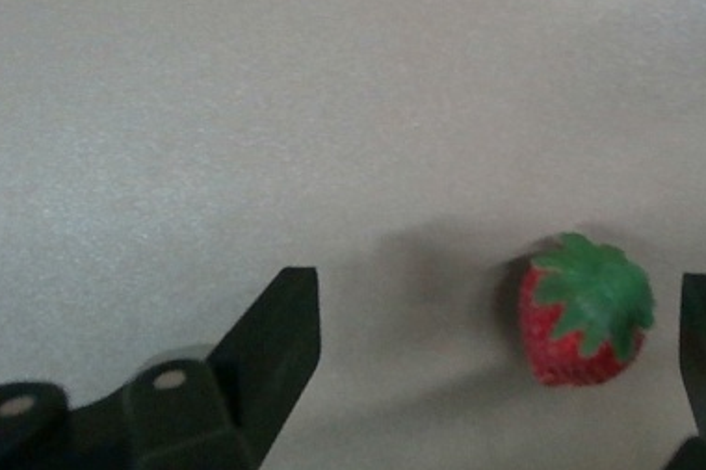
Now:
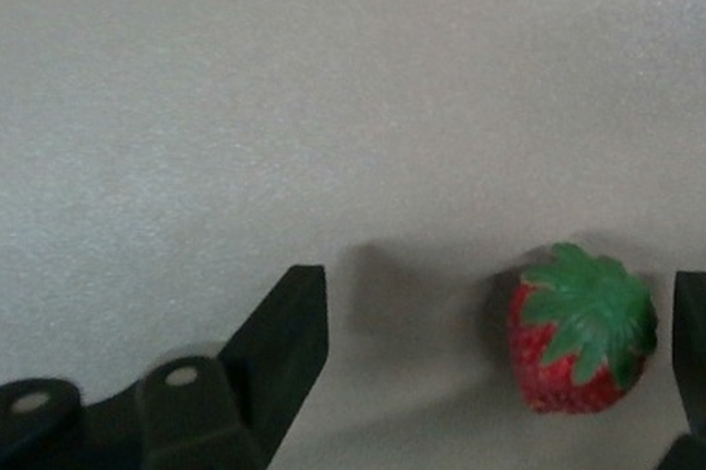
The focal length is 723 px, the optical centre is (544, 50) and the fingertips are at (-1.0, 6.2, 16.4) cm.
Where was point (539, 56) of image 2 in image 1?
[548, 63]
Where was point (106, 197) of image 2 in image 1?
[152, 190]
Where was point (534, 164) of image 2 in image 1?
[543, 161]
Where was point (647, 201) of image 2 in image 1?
[646, 195]
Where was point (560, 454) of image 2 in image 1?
[568, 425]
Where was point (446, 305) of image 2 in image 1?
[464, 288]
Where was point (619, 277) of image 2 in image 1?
[621, 263]
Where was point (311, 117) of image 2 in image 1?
[339, 118]
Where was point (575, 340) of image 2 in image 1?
[581, 318]
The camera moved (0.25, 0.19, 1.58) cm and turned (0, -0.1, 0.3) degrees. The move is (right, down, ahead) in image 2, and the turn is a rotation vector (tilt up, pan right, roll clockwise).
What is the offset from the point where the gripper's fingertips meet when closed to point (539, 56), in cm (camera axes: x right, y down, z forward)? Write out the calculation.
Match in image 1: (548, 63)
Lens distortion: small
With the camera's turn undone = (548, 63) rotated by (0, 0.1, -0.3) degrees = (549, 63)
Shift in x = 549 - 539 = 10 px
Pixels from centre = 549 - 544 = 5 px
Depth = (focal length * move right - pixels from centre * move ahead) / shift = (723 * 0.25 - 5 * 1.58) / 10 = (180.75 - 7.9) / 10 = 172.85 / 10 = 17.3 cm
Right of the camera = (x - centre x) * depth / focal length = (539 - 544) * 17.3 / 723 = -0.1 cm
Down from the camera = (y - centre y) * depth / focal length = (56 - 50) * 17.3 / 723 = 0.1 cm
Offset = (right, down, depth) - fingertips = (-0.1, 0.1, 17.3) - (-1.0, 6.2, 16.4) = (0.9, -6.1, 0.9) cm
Would the fingertips close on that exact spot? no
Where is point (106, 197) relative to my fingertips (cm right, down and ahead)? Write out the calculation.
Match in image 1: (152, 190)
Lens distortion: small
With the camera's turn undone = (152, 190) rotated by (0, 0.1, -0.3) degrees = (154, 192)
Shift in x = 154 - 106 = 48 px
Pixels from centre = 154 - 544 = -390 px
Depth = (focal length * move right - pixels from centre * move ahead) / shift = (723 * 0.25 - (-390) * 1.58) / 48 = (180.75 - (-616.2)) / 48 = 796.95 / 48 = 16.6 cm
Right of the camera = (x - centre x) * depth / focal length = (106 - 544) * 16.6 / 723 = -10.1 cm
Down from the camera = (y - centre y) * depth / focal length = (197 - 50) * 16.6 / 723 = 3.4 cm
Offset = (right, down, depth) - fingertips = (-10.1, 3.4, 16.6) - (-1.0, 6.2, 16.4) = (-9.1, -2.8, 0.2) cm
Would the fingertips close on that exact spot? no
